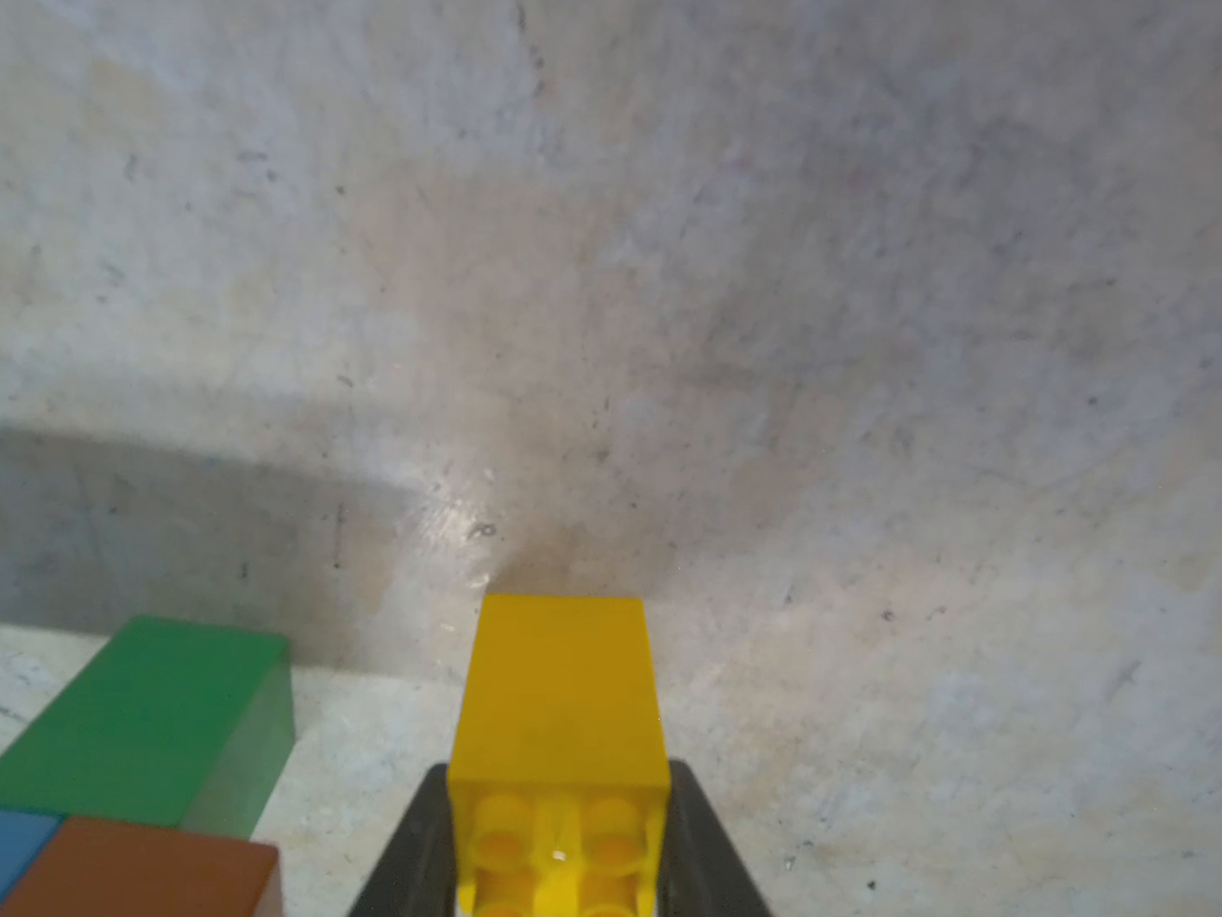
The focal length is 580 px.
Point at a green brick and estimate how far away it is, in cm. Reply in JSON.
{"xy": [149, 718], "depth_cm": 10.4}
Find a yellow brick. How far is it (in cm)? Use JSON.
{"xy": [557, 700], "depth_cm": 9.5}
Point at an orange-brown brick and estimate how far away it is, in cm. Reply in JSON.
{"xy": [141, 875], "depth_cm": 8.3}
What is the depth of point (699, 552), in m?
0.111
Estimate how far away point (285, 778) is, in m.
0.140
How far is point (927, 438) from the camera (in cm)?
10.0
